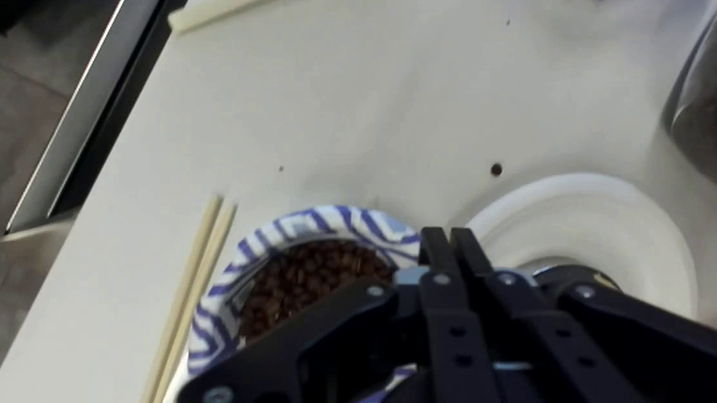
Question: pixel (558, 40) or pixel (3, 268) nearer to camera
Answer: pixel (558, 40)

Question: pixel (118, 327) or pixel (456, 399) nearer to camera
Answer: pixel (456, 399)

Question: Estimate depth: pixel (226, 202). Give it in meters. No need to be exact. Just the number.
Answer: 0.27

Question: Is the gap between the camera and pixel (427, 13) smaller than 0.6 m? (Y/N)
Answer: Y

Question: Find the depth of pixel (164, 292). Give it in meters. No need to be exact. Just the number.
Answer: 0.27

Question: distance pixel (456, 399) and pixel (3, 268)
Give it in meters. No need to be exact. Just the number.
Answer: 1.22

